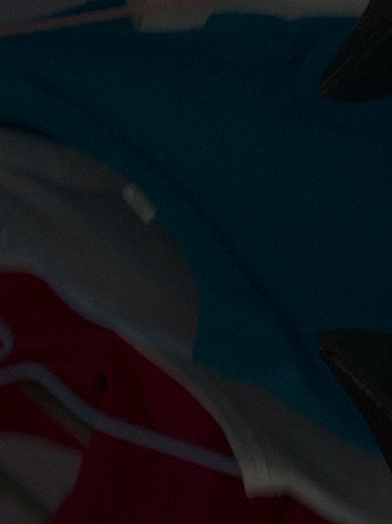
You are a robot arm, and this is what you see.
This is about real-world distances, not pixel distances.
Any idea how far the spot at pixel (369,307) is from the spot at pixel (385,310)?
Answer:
0.01 m
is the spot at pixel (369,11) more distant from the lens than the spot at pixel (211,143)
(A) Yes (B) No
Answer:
(B)
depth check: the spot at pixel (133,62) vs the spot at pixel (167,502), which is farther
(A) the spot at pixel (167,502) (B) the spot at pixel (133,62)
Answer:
(B)
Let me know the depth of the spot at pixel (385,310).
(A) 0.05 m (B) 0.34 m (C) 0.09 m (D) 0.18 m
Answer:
(B)
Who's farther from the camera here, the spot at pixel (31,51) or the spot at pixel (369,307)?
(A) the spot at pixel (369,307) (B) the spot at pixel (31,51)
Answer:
(B)
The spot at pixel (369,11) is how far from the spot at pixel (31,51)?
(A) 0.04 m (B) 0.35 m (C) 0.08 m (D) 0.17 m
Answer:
(B)
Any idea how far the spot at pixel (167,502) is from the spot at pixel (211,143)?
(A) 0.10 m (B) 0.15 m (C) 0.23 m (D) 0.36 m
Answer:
(C)
